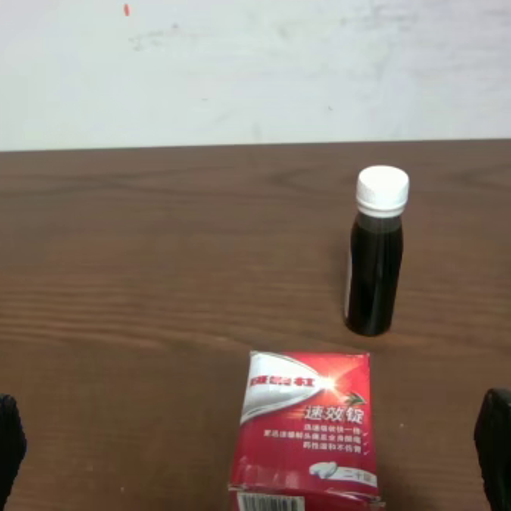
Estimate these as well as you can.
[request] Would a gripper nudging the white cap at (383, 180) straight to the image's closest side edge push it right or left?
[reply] Right.
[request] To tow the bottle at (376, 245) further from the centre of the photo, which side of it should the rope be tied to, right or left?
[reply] Right.
